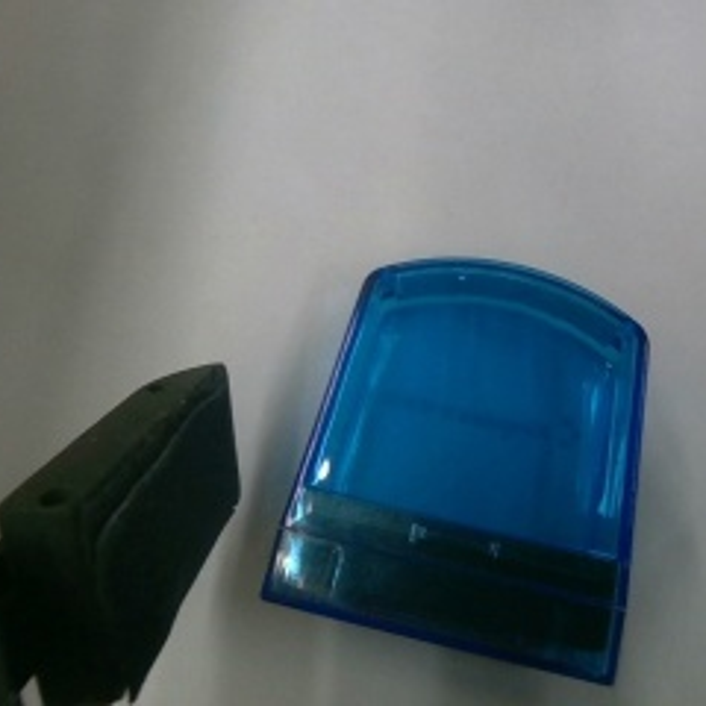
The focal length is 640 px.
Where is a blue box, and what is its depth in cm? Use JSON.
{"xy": [472, 466], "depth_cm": 9.9}
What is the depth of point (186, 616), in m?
0.109
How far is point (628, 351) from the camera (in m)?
0.106
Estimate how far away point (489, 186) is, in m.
0.139
